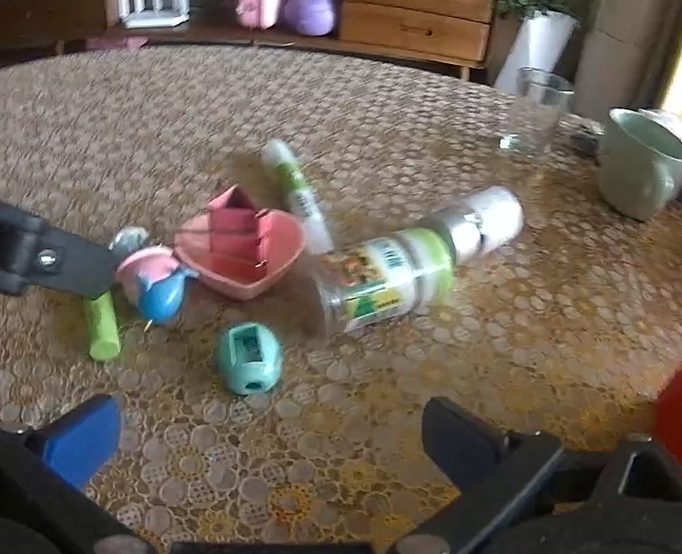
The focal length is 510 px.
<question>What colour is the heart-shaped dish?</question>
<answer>Pink.</answer>
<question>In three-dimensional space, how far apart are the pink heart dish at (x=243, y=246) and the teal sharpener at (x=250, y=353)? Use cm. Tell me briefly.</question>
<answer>Looks like 6 centimeters.</answer>
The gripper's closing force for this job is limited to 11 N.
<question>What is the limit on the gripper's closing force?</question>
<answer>The closing force is limited to 11 N.</answer>
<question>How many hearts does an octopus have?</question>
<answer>An octopus has three hearts.</answer>
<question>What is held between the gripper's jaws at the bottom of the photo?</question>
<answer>Nothing that can be seen.</answer>
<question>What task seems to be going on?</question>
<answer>The gripper seems to be getting ready to pick up or sort small items on a table, though the exact goal isn't clear.</answer>
